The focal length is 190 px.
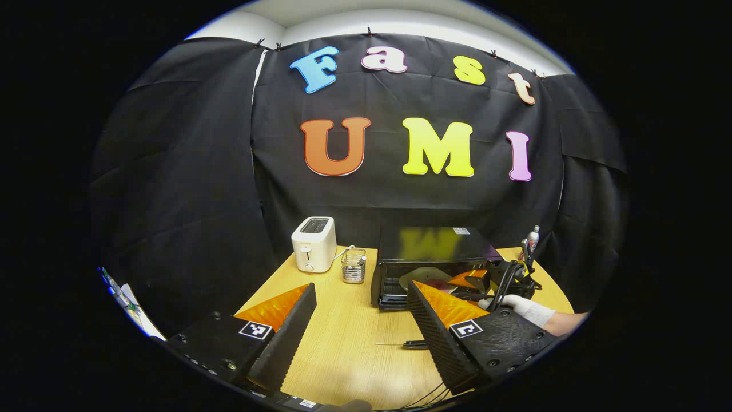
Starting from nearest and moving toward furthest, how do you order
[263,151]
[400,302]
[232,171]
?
[400,302] → [232,171] → [263,151]

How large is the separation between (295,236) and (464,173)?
75.7 centimetres

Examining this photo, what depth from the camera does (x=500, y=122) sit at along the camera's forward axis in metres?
0.619

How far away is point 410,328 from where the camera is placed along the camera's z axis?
0.357 m

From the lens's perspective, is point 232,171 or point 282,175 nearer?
point 232,171

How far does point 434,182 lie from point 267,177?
0.766 meters

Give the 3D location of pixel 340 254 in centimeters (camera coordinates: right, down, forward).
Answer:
(-9.7, 20.1, 70.2)

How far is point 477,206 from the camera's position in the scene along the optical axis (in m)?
0.749

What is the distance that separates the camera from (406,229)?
1.759 ft

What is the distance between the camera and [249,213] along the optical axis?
0.723 metres

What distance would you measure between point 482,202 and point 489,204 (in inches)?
1.75

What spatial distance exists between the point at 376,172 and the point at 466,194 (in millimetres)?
431

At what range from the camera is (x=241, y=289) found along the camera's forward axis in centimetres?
66.4

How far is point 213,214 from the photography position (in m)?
0.543

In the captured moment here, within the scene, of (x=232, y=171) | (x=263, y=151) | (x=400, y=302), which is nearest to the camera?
(x=400, y=302)

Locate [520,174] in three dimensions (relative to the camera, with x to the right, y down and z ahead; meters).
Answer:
(0.789, -0.205, 0.663)

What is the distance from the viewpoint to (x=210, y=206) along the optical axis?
52.7 cm

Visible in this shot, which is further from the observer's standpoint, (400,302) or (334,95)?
(334,95)

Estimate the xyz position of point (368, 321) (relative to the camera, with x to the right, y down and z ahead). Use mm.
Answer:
(8, 324, 387)

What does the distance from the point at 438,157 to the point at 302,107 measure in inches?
26.54

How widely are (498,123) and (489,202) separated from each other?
468 millimetres

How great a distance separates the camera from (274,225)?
84.7 cm
